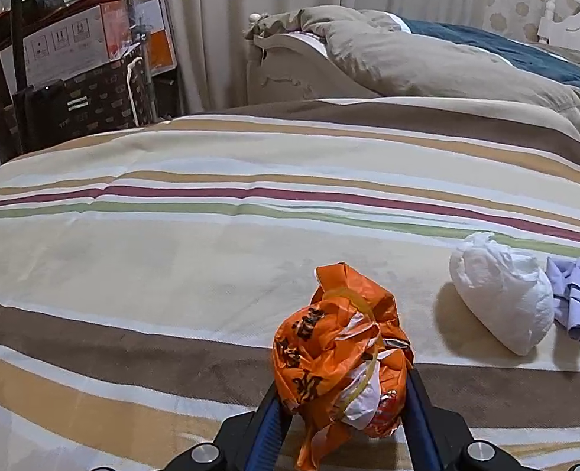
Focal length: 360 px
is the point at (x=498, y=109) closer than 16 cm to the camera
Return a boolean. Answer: False
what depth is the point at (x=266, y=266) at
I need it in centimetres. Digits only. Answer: 18.7
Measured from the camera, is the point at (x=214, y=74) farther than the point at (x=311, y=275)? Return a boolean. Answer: True
